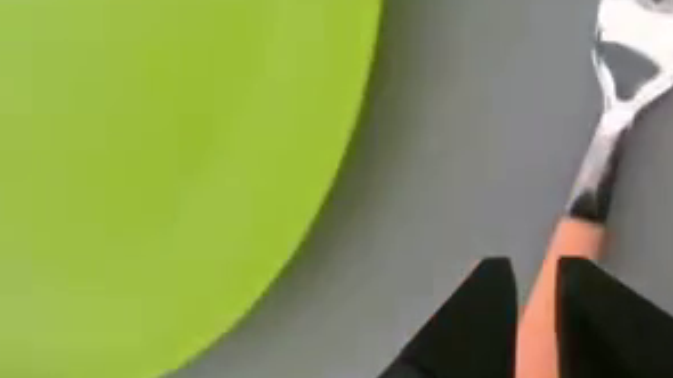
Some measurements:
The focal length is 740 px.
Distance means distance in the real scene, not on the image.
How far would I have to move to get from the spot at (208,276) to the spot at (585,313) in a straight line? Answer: 5.0 inches
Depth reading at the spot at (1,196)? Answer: 9.4 inches
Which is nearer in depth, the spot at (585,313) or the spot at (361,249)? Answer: the spot at (585,313)
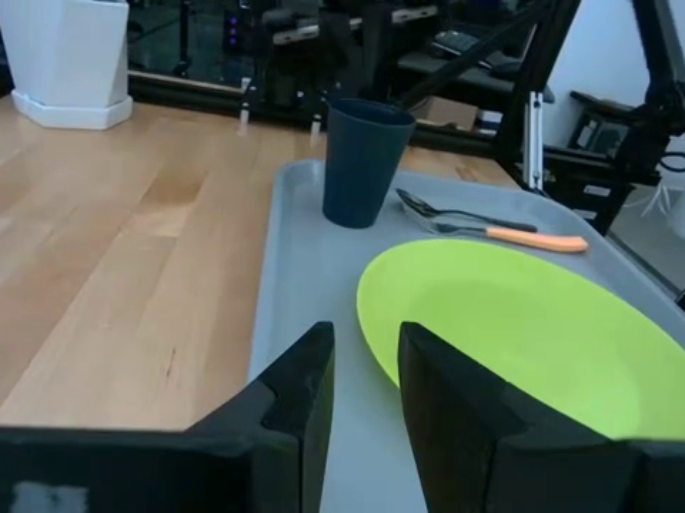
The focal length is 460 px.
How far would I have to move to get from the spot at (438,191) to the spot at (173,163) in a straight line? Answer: 12.4 inches
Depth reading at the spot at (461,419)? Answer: 2.7 inches
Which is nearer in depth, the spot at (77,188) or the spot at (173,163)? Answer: the spot at (77,188)
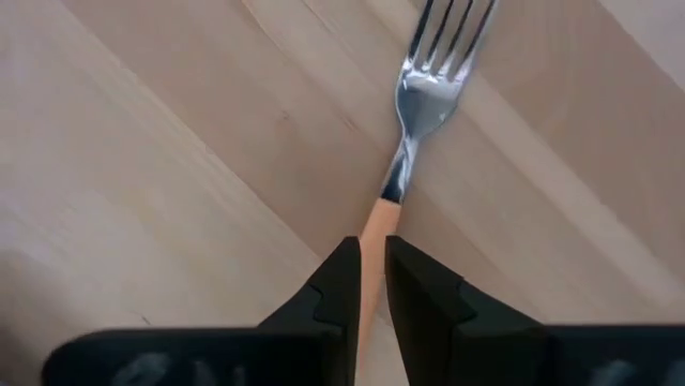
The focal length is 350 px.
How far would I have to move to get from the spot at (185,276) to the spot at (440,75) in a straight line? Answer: 5.0 inches
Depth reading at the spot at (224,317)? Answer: 5.7 inches
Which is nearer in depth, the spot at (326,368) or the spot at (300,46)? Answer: the spot at (326,368)
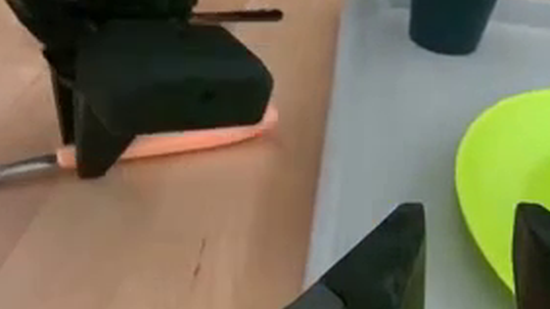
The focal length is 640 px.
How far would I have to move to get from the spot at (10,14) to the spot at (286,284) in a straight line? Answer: 11.6 inches
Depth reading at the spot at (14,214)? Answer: 12.2 inches
